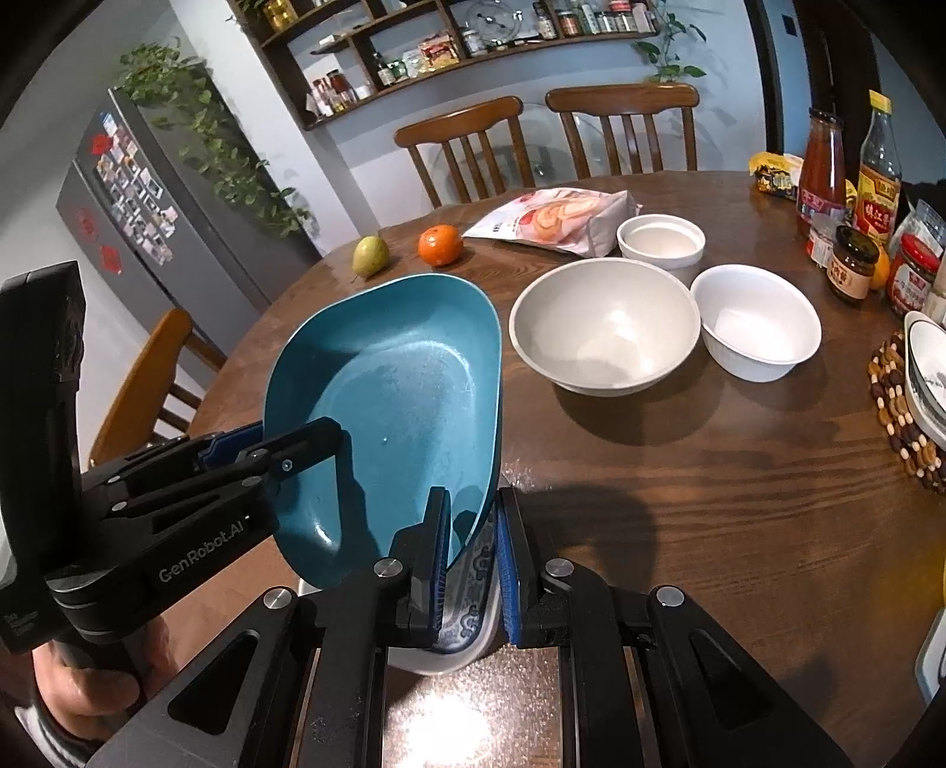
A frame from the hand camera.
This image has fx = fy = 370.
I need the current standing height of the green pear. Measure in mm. 52
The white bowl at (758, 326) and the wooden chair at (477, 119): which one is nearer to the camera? white bowl
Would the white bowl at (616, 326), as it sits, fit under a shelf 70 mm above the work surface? Yes.
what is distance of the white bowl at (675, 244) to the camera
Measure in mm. 287
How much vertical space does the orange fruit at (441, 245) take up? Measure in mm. 48
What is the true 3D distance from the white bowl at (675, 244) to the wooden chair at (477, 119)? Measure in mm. 990
